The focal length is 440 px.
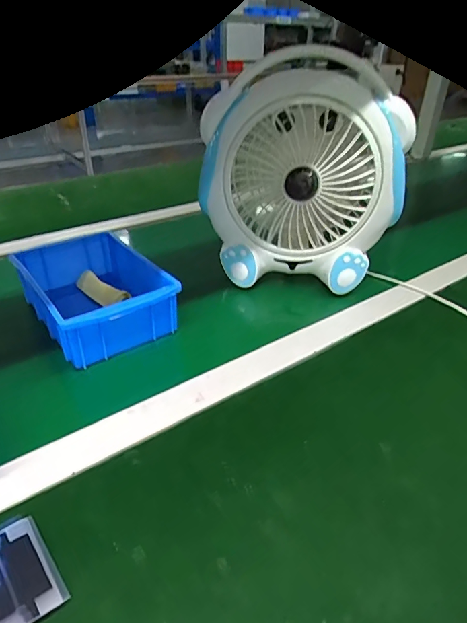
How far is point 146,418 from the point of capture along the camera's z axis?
0.396 metres

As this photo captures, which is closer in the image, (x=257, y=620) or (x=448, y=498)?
(x=257, y=620)

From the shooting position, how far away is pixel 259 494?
1.104 feet

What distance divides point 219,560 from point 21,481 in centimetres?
16.5

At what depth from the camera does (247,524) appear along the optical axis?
12.44 inches

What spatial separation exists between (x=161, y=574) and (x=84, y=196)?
0.843m

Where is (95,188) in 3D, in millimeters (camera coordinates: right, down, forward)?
(-315, -280, 993)

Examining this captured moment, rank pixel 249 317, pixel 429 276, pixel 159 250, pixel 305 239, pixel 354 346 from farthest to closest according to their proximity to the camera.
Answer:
pixel 429 276 → pixel 159 250 → pixel 249 317 → pixel 305 239 → pixel 354 346

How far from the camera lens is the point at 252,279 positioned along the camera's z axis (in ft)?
1.967

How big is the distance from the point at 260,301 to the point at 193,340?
0.443ft

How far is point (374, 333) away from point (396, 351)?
3.2 centimetres

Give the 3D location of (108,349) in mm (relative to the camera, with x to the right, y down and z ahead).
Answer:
(-132, 40, 457)

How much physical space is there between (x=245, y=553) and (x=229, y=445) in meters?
0.092

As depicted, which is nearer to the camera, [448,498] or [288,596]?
[288,596]

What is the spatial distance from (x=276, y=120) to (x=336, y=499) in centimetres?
41.9

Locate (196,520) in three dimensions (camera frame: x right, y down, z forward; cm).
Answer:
(-2.7, 15.2, 31.6)

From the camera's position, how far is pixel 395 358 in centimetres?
50.6

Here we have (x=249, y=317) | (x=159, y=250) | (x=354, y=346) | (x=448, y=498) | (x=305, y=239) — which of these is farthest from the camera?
(x=159, y=250)

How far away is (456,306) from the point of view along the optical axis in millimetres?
597

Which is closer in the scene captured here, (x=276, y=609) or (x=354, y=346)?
(x=276, y=609)

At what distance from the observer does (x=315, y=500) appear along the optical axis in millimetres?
337

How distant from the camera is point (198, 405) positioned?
0.412 meters

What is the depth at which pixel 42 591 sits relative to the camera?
26.4 cm
